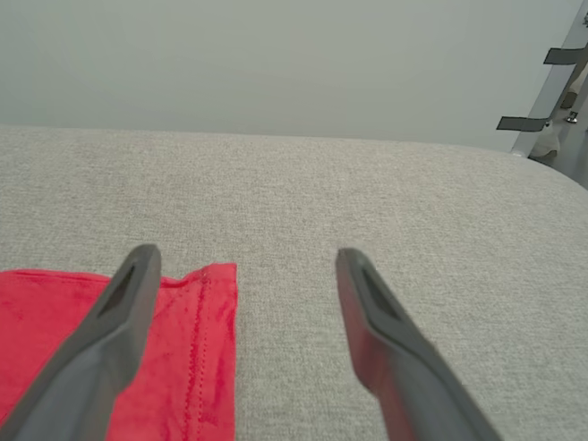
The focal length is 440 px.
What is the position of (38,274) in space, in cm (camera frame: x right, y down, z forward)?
(-11.9, 2.5, 19.0)

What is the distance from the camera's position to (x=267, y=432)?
159mm

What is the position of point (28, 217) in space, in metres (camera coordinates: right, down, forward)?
(-0.147, -0.001, 0.225)

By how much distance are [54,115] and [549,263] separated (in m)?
0.567

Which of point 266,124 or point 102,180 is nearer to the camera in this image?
point 102,180

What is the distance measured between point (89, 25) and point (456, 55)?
1.472 feet

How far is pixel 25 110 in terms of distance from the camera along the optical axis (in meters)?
0.540

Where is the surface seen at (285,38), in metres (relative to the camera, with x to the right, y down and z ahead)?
(-0.011, -0.218, 0.530)

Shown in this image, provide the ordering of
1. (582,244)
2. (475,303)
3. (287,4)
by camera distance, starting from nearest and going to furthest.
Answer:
(475,303), (582,244), (287,4)

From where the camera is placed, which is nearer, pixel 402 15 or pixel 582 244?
pixel 582 244

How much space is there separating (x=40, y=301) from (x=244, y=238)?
0.107m

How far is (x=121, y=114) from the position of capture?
1.832 feet

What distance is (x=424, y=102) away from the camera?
606mm

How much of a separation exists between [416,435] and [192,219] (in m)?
0.197

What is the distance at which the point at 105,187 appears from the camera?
0.853 feet

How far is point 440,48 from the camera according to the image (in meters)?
0.564

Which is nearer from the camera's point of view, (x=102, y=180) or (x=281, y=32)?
(x=102, y=180)

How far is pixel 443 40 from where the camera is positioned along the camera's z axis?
0.557 metres

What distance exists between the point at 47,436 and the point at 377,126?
600 millimetres

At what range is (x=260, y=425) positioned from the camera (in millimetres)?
160

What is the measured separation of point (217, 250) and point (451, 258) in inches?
5.13

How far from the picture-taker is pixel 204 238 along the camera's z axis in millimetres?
236

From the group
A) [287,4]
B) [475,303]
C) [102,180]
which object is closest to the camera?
[475,303]
